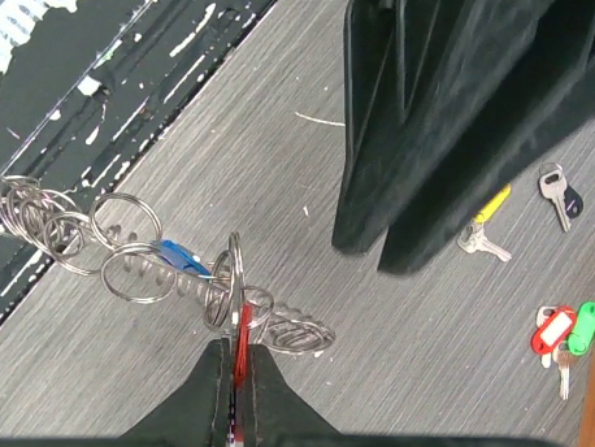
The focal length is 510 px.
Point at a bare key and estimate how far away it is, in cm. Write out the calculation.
Location: (554, 182)
Edges: (548, 172), (569, 226)
Size in pixels = √((569 − 548)² + (226 − 172)²) = 58 px
Physical size ≈ 5.0 cm
Distance = focal length × physical size / size in pixels = 510 × 5.0 / 58 = 44.0 cm
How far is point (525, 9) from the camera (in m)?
0.103
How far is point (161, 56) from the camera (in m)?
0.357
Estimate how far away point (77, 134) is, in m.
0.349
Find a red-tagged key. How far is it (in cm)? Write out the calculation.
Location: (559, 322)
Edges: (535, 352), (573, 309)
Size in pixels = √((573 − 535)² + (352 − 309)²) = 57 px
Physical size ≈ 4.9 cm
Distance = focal length × physical size / size in pixels = 510 × 4.9 / 57 = 43.8 cm
